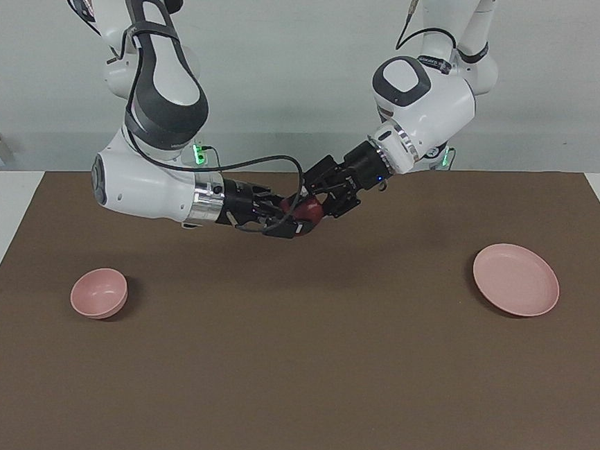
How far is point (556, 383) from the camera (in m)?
0.89
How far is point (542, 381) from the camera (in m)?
0.88
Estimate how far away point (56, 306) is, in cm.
97.4
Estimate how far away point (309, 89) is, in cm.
175.4
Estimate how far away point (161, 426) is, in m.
0.82
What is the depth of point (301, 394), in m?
0.86
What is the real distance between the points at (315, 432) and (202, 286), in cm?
41.7
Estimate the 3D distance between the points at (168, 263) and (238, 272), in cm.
17.6
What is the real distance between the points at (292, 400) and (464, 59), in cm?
93.2
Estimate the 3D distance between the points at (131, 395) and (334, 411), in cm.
41.0
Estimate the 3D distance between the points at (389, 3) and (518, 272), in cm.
103.2
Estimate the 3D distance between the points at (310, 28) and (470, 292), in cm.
111.5
